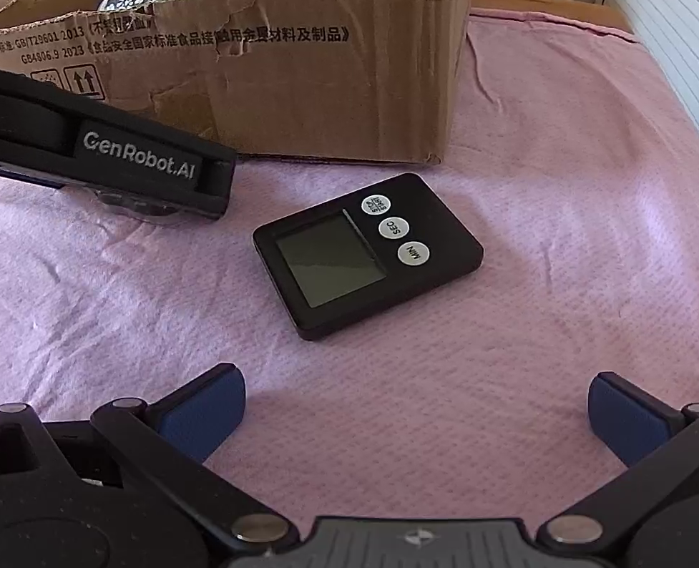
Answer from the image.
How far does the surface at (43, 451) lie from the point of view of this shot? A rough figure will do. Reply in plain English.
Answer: The distance between the lens and the surface at (43, 451) is 7 centimetres.
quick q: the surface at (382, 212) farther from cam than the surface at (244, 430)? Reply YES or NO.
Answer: YES
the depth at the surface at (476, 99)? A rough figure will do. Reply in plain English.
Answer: The camera is separated from the surface at (476, 99) by 26 centimetres.
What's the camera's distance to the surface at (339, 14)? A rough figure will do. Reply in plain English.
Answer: The surface at (339, 14) appears at a camera distance of 17 centimetres.
